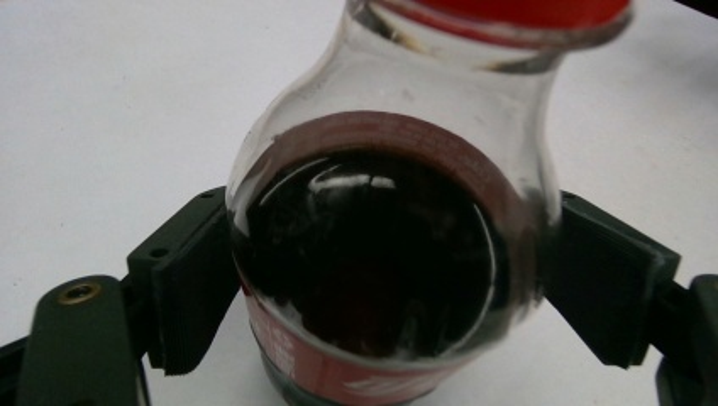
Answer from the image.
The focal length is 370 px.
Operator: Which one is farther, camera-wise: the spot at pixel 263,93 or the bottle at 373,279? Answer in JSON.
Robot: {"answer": "spot at pixel 263,93"}
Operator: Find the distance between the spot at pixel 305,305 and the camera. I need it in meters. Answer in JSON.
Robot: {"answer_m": 0.069}
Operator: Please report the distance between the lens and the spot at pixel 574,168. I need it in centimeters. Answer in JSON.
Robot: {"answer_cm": 23.7}
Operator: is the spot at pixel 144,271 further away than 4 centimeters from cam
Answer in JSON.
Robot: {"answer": true}
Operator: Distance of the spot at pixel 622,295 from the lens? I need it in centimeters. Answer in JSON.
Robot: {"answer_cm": 7.6}
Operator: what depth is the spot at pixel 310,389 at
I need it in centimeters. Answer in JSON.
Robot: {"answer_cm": 9.0}
